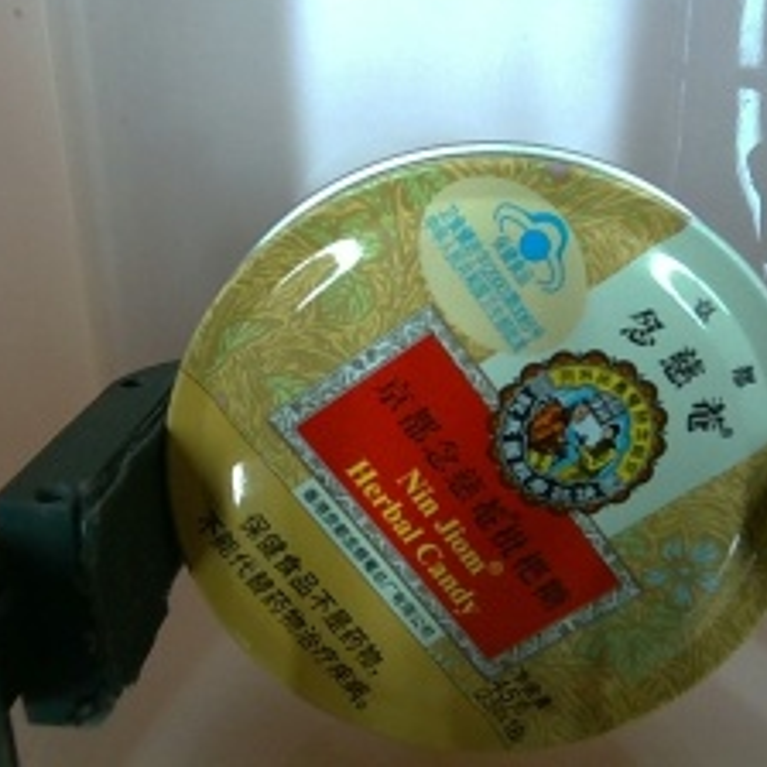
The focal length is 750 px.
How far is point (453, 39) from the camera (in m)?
0.122
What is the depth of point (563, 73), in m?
0.124
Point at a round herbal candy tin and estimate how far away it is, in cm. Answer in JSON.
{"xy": [491, 419], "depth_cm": 6.8}
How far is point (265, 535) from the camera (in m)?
0.072
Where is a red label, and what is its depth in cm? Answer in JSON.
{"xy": [508, 563], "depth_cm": 7.1}
